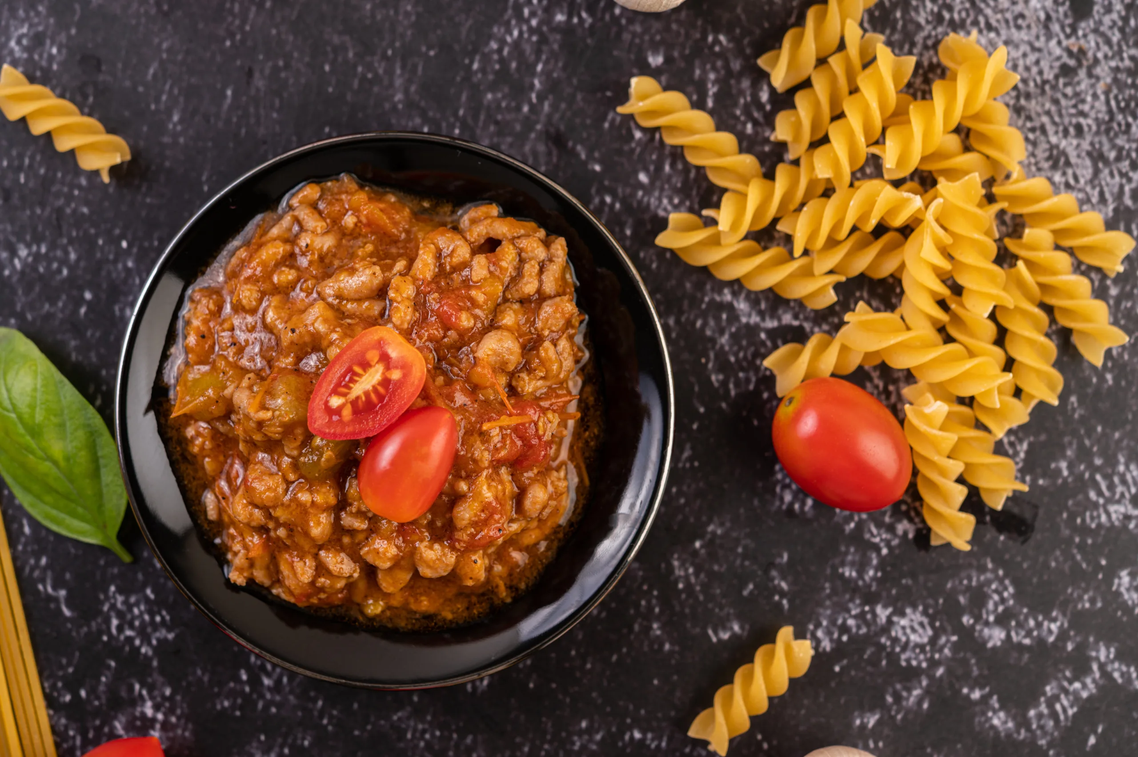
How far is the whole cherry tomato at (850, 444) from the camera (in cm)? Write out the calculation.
Endpoints: (773, 445), (909, 445)
True size ≈ 3.0 cm
Apparent size = 909 - 773 = 136 px
Focal length ≈ 1900 px
Distance = focal length · true size / apparent size = 1900 · 3.0 / 136 = 41.9 cm
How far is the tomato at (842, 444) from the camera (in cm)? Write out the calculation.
Endpoints: (773, 445), (909, 445)
True size ≈ 3.0 cm
Apparent size = 909 - 773 = 136 px
Distance = focal length · true size / apparent size = 1900 · 3.0 / 136 = 41.9 cm
